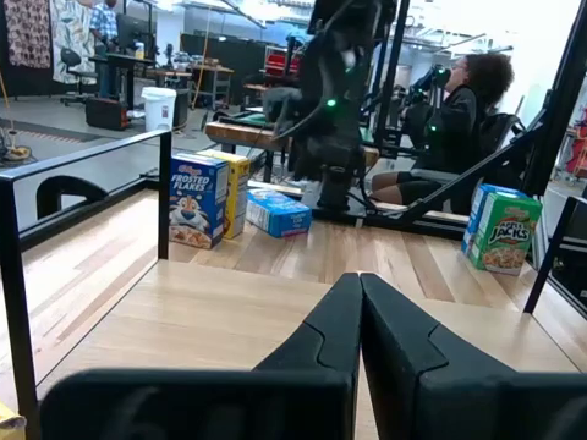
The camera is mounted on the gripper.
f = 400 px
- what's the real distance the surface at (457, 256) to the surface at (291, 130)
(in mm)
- 363mm
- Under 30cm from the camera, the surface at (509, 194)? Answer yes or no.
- no
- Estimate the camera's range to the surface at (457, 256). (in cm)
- 66.9cm
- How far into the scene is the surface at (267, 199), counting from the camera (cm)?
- 68.6cm
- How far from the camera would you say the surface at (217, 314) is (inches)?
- 13.7in
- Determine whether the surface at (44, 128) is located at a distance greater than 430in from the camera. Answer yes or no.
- no
